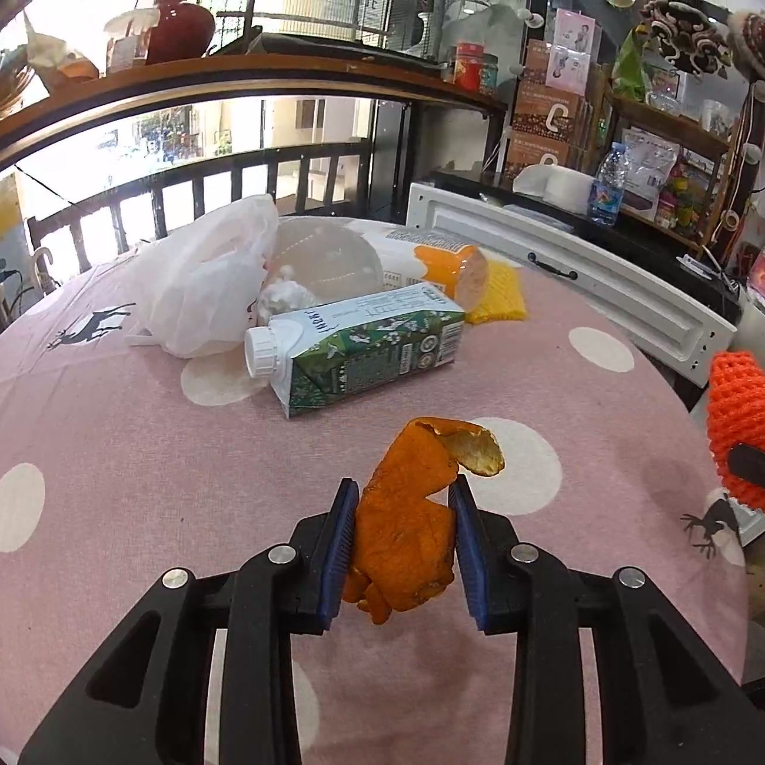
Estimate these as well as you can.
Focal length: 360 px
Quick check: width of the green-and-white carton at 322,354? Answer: Approximately 5.4 cm.
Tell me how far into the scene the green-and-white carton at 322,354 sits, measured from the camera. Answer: Approximately 18.5 cm.
